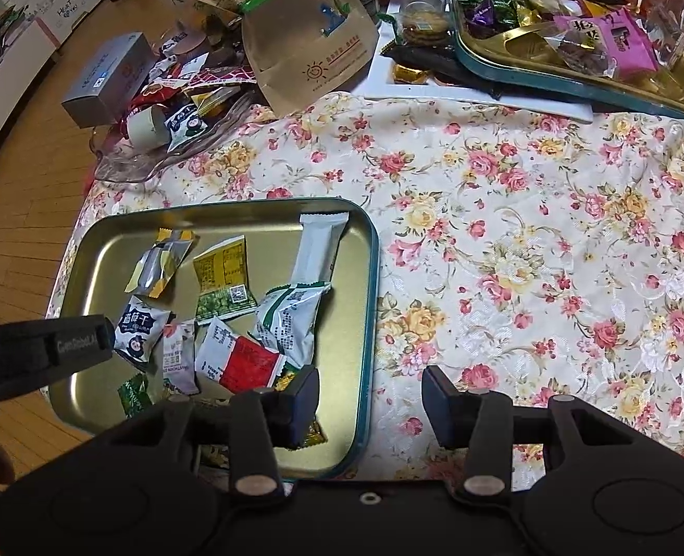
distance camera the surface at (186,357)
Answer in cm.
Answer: 29.4 centimetres
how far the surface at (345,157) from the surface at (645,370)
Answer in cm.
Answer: 32.1 centimetres
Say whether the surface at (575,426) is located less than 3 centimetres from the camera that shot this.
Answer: no
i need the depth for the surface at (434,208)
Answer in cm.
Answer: 31.3 centimetres
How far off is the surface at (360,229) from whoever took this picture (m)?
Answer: 0.311 metres
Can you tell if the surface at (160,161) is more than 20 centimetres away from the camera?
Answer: yes
